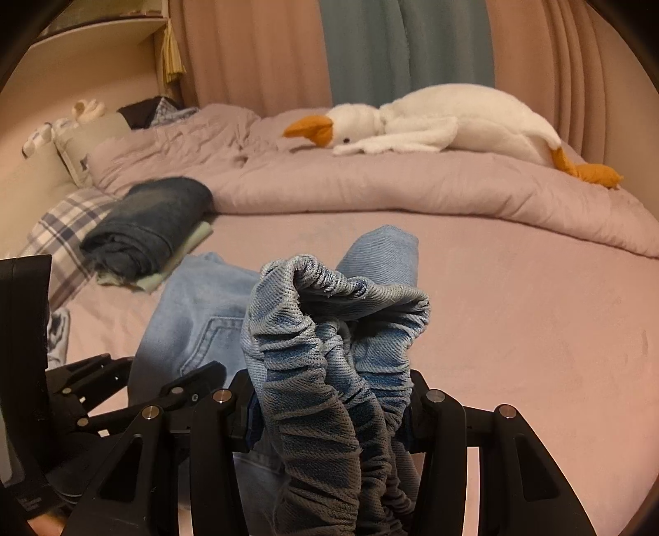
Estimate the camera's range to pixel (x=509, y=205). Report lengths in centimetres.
Roughly 29.3 cm from the viewpoint.

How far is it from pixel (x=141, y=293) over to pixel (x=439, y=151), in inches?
About 22.1 in.

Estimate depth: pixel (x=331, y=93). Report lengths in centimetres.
It's about 95.6 cm away.

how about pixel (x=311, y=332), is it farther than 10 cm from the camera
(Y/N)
N

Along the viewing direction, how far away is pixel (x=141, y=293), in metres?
It's roughly 0.297 m from the lens.

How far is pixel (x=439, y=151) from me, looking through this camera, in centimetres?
Roughly 40.9 cm.

